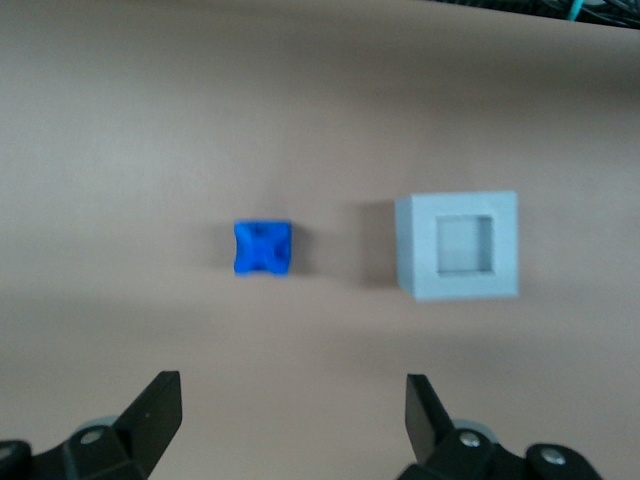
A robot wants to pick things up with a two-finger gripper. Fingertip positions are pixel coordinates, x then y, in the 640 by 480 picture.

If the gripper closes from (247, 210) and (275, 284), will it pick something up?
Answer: Yes

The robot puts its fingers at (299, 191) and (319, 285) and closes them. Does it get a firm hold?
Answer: No

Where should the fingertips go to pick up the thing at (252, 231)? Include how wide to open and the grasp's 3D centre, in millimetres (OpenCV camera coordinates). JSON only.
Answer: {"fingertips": [[226, 247], [302, 247]], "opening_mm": 70, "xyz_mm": [-55, 6, 356]}

